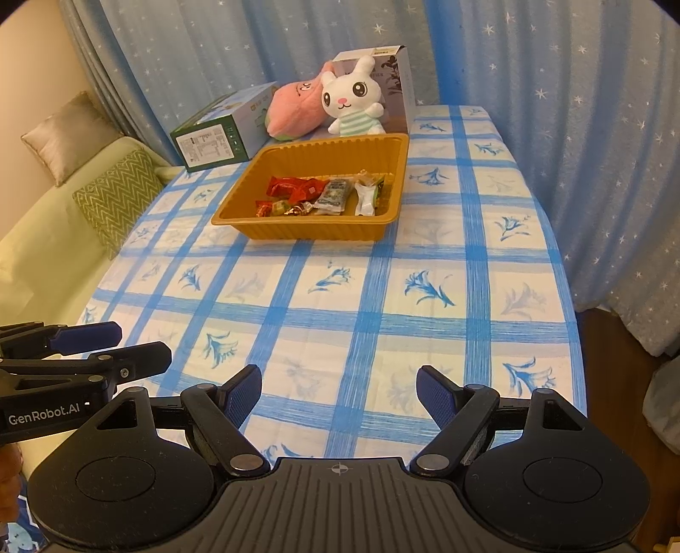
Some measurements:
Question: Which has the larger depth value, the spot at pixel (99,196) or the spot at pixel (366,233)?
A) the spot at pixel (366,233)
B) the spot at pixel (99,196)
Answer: B

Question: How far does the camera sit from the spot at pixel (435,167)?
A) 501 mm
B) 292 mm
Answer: A

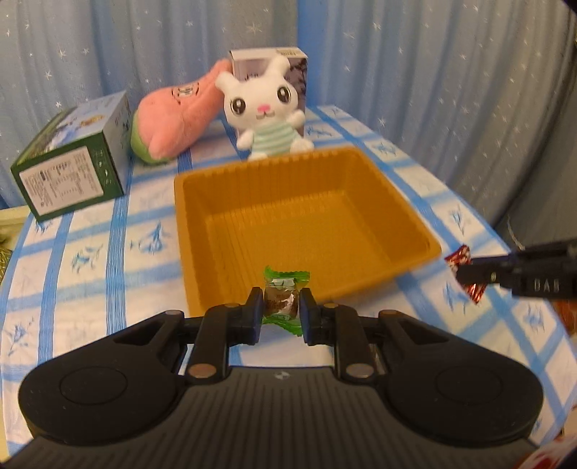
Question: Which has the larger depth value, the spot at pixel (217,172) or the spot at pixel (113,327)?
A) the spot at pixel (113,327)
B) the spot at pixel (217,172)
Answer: B

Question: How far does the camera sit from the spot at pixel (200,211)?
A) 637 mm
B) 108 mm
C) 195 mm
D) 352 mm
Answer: D

